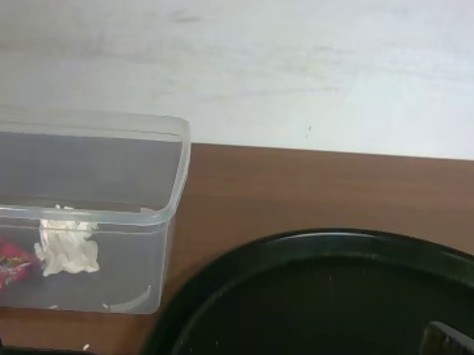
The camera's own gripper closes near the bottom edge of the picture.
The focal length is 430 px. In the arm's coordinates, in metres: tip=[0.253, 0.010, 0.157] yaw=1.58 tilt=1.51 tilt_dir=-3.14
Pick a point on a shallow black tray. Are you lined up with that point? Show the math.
Shallow black tray: pixel (282, 347)
Going straight down, the gripper lands: below the image
Error right in the image ≈ 0.061 m
Error up in the image ≈ 0.148 m
Image right, in the arm's axes = (cos(yaw), sin(yaw)) = (cos(1.58), sin(1.58)) = (-0.009, 1.000)
Image up, in the arm's axes = (-sin(yaw), cos(yaw)) = (-1.000, -0.009)
Move = error right * image right + error up * image up = 0.061 * (-0.009, 1.000) + 0.148 * (-1.000, -0.009) = (-0.149, 0.060) m
Goal = tip + move = (0.253, 0.010) + (-0.149, 0.060) = (0.104, 0.070) m
Distance to move = sqrt((-0.149)^2 + 0.060^2) = 0.161 m
Lined up (within 0.02 m)? 0.161 >= 0.02, so no
